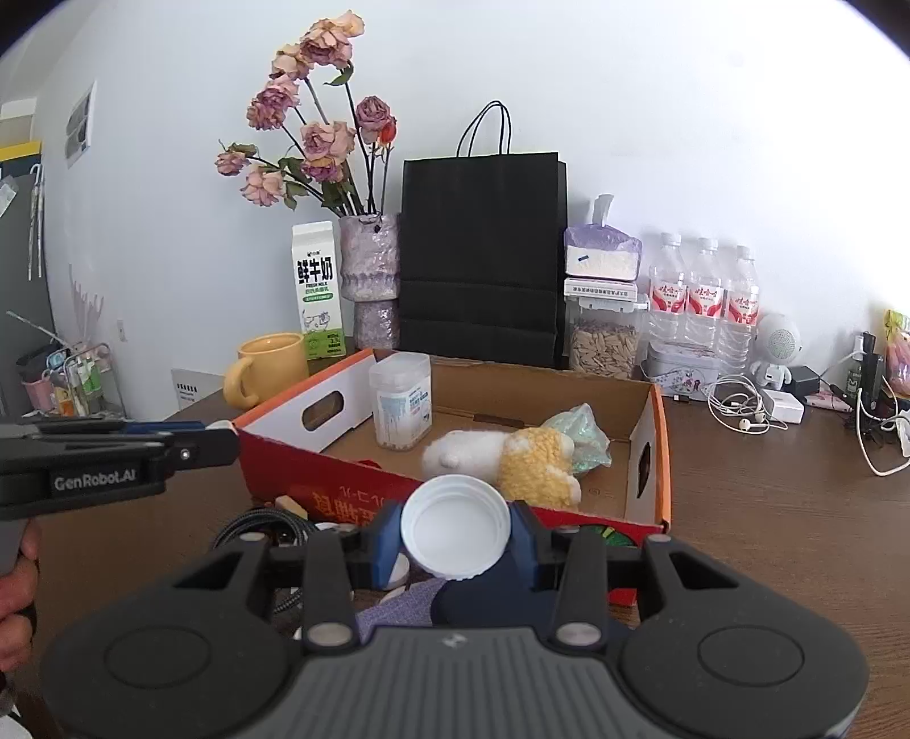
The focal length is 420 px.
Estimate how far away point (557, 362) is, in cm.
63.6
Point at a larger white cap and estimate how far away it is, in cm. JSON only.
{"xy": [455, 534], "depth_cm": 12.3}
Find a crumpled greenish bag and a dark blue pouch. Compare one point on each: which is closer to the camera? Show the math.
Crumpled greenish bag: pixel (577, 432), depth ~ 34.2 cm
Dark blue pouch: pixel (483, 602), depth ~ 19.3 cm
Depths: 19.3 < 34.2
Closer to the camera: dark blue pouch
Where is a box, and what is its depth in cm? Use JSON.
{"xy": [660, 455], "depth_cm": 27.4}
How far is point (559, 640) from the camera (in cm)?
5.5
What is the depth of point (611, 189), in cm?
57.8
